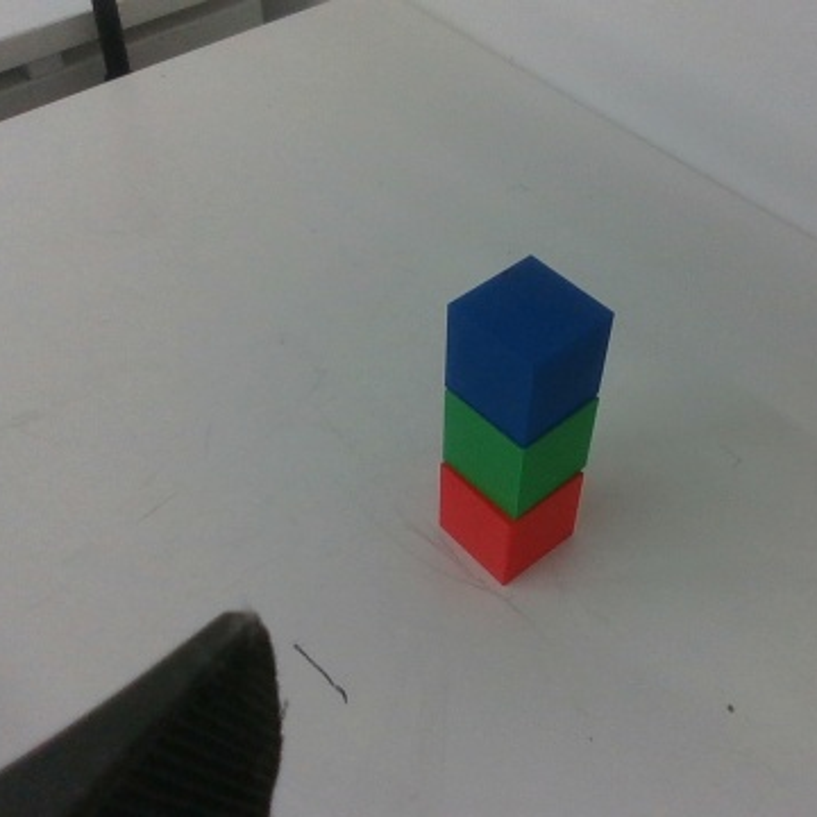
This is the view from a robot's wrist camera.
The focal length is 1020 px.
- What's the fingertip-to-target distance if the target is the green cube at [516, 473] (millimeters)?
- 332 mm
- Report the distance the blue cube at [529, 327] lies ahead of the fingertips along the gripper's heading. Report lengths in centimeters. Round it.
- 30 cm
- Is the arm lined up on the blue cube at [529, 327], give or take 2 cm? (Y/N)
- N
